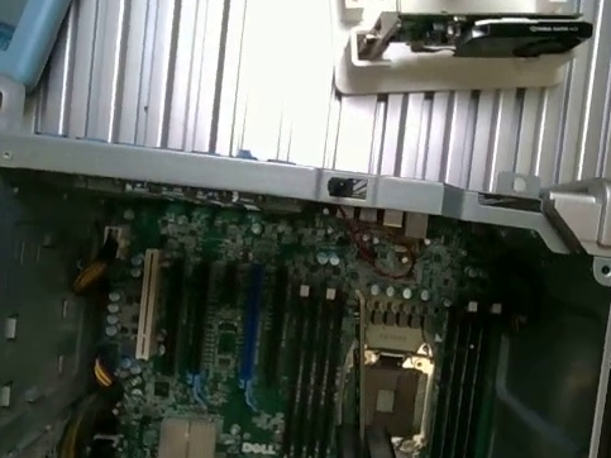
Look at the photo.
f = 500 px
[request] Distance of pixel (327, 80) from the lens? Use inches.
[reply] 17 in.
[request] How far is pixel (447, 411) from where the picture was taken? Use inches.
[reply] I'd say 16 in.
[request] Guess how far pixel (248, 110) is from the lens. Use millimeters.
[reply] About 421 mm from the camera.
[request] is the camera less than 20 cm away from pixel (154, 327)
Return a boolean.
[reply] False
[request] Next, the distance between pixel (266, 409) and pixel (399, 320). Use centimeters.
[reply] About 13 cm.
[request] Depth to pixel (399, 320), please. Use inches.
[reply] Close to 16 in.
